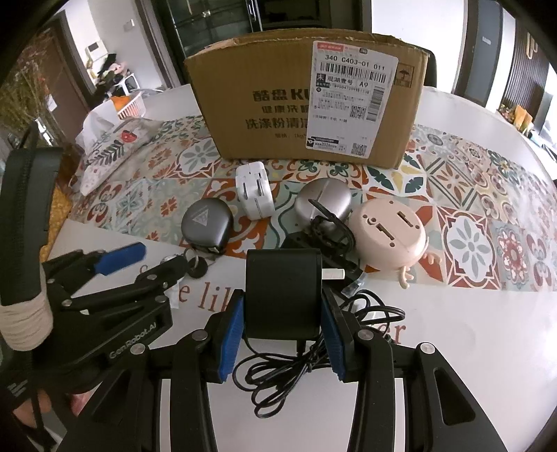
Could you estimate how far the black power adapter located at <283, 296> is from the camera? Approximately 11.3 cm.
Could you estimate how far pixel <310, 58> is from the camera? Approximately 13.8 cm.
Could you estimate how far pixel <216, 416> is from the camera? Approximately 13.2 cm.
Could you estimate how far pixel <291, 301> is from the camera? Approximately 11.2 cm.
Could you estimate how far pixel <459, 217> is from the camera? Approximately 19.1 cm.
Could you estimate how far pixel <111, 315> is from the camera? Approximately 7.7 cm.
